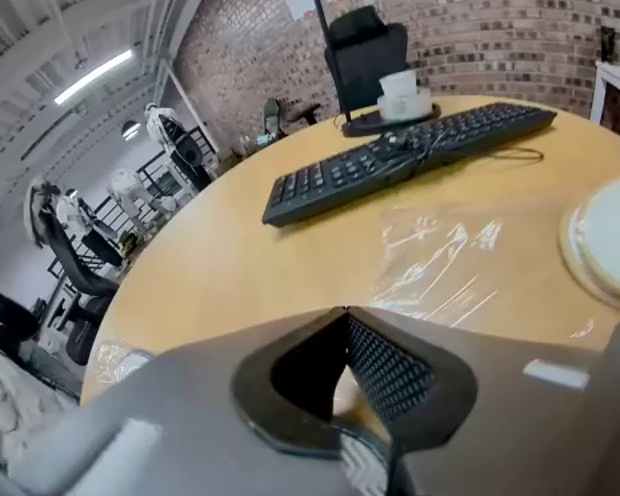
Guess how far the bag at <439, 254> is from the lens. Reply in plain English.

In camera coordinates, the bag at <439, 254> has a depth of 0.145 m.

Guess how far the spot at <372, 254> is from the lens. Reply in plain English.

In camera coordinates, the spot at <372, 254> has a depth of 0.177 m.

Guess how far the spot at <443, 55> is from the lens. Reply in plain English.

In camera coordinates, the spot at <443, 55> has a depth of 0.704 m.

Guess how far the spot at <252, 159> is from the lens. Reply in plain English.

In camera coordinates, the spot at <252, 159> has a depth of 0.575 m.

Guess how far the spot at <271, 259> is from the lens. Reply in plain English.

In camera coordinates, the spot at <271, 259> has a depth of 0.235 m.

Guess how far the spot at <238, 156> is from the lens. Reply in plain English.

In camera coordinates, the spot at <238, 156> has a depth of 3.873 m.

